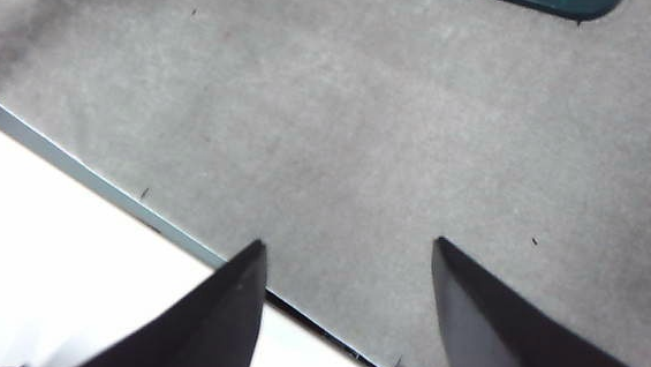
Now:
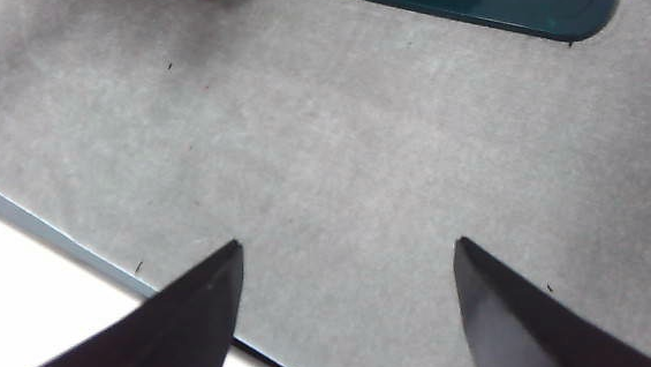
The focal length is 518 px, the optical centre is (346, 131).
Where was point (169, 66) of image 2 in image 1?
[193, 12]
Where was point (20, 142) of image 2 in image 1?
[40, 70]
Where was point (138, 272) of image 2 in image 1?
[144, 198]
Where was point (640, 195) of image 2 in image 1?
[628, 164]
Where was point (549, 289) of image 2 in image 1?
[534, 242]
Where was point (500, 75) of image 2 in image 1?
[509, 46]
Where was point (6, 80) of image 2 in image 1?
[33, 11]
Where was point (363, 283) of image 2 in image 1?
[358, 224]
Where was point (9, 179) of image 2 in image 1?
[26, 103]
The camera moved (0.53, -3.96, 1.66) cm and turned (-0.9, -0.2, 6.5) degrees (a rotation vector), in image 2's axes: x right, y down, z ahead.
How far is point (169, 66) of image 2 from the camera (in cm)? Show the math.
Same point in image 1: (193, 12)
Lens distortion: small
With the camera's turn undone = (193, 12) rotated by (0.9, 0.2, -6.5) degrees = (181, 22)
Shift in y = 22 - 66 = -44 px
Pixels from centre = 22 - 131 = -109 px
Depth = (focal length * move down - pixels from centre * move ahead) / shift = (518 * (-3.96) - (-109) * 1.66) / (-44) = (-2051.28 - (-180.94)) / (-44) = -1870.34 / (-44) = 42.5 cm
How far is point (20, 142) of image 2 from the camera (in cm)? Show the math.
Same point in image 1: (40, 70)
Lens distortion: small
With the camera's turn undone = (40, 70) rotated by (0.9, 0.2, -6.5) degrees = (37, 97)
Shift in y = 97 - 142 = -45 px
Pixels from centre = 97 - 131 = -34 px
Depth = (focal length * move down - pixels from centre * move ahead) / shift = (518 * (-3.96) - (-34) * 1.66) / (-45) = (-2051.28 - (-56.44)) / (-45) = -1994.84 / (-45) = 44.3 cm
